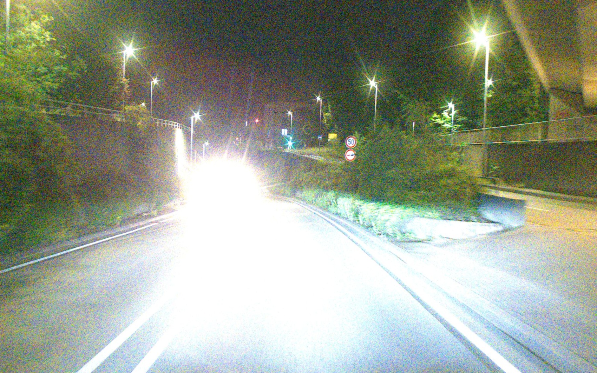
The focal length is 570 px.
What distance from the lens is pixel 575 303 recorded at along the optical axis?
249 inches

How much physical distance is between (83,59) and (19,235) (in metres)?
37.2

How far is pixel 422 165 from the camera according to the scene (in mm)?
17756

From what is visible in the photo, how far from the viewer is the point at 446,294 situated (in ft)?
25.8

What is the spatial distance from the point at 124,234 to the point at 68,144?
9.57 ft

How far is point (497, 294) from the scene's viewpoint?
7.05 meters

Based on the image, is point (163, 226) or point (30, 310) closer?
point (30, 310)

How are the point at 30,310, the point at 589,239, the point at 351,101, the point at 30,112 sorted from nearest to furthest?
the point at 30,310
the point at 589,239
the point at 30,112
the point at 351,101

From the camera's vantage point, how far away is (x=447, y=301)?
7.34 meters

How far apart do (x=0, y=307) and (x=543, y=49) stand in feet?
75.5

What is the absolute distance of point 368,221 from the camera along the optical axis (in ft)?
63.2

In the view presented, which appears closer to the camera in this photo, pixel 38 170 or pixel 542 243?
pixel 542 243

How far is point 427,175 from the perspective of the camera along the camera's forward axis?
55.4ft

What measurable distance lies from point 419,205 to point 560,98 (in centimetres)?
2316

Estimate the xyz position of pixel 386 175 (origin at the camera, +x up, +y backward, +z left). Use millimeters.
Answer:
(324, -17765, -2765)

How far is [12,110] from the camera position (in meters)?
12.9

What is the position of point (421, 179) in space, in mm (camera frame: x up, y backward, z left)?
(197, -16856, -3700)

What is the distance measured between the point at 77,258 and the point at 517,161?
2449cm

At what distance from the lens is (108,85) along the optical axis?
46603 mm

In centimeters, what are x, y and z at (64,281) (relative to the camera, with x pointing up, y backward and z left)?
(-138, -873, 355)

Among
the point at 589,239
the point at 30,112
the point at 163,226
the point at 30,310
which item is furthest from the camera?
the point at 163,226

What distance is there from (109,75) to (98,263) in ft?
129
